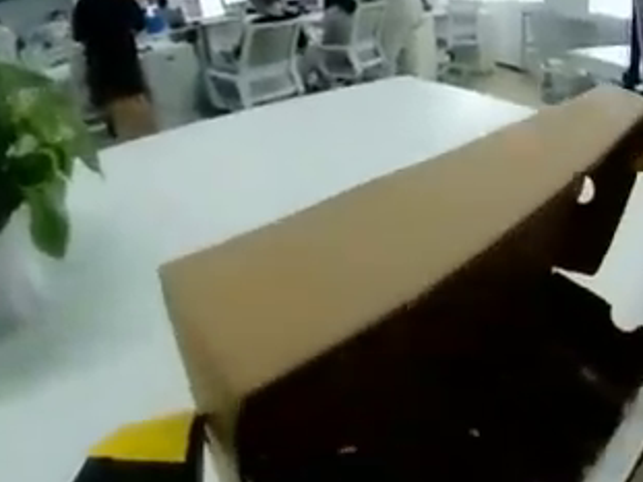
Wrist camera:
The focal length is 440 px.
Any idea how far the spot at (327,44) is from the spot at (542,19), in inches? A rough figure will do. Answer in a sentence.
=> The spot at (542,19) lies at a distance from the spot at (327,44) of about 110 inches.
Any idea how far the spot at (462,92) is from the spot at (391,92), in inches? A rough figure will do. Answer in a sentence.
=> The spot at (391,92) lies at a distance from the spot at (462,92) of about 8 inches.
Any idea how far the spot at (249,125) is from the spot at (13,135), in inches? A rough figure will do. Answer in a sentence.
=> The spot at (13,135) lies at a distance from the spot at (249,125) of about 26 inches.
Which has more distance from the camera: the spot at (542,19) or the spot at (371,29)? Answer in a sentence.
=> Out of the spot at (371,29) and the spot at (542,19), the one further from the camera is the spot at (542,19).
Depth-wise, which is further back, the spot at (327,44) or the spot at (462,92)? Answer in a sentence.
=> Checking the spot at (327,44) against the spot at (462,92), the farther from the camera turns out to be the spot at (327,44).
what's the gap in depth from the spot at (13,135) to the spot at (249,125)
I need it in inches. A rough figure will do. Answer in a sentence.
=> The camera's distance to the spot at (249,125) is greater than its distance to the spot at (13,135) by 24 inches.
Range to the spot at (391,92), in inches? A rough figure will do. Answer in a sentence.
=> From the lens, the spot at (391,92) is about 46 inches away.
